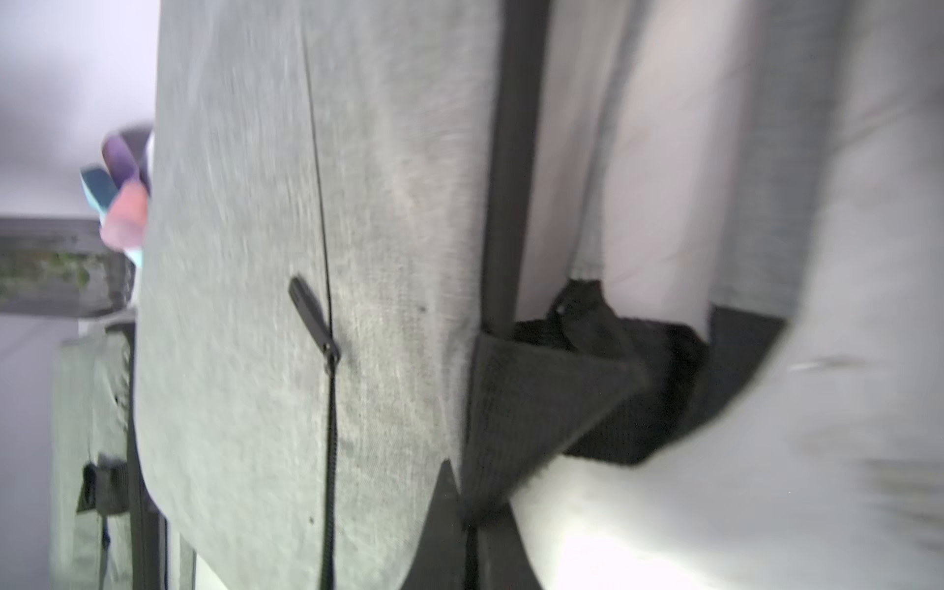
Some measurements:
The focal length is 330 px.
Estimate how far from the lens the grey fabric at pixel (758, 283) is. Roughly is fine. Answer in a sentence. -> Relative to the camera, the grey fabric at pixel (758, 283) sits at a depth of 70 millimetres.
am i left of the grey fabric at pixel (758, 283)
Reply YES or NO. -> YES
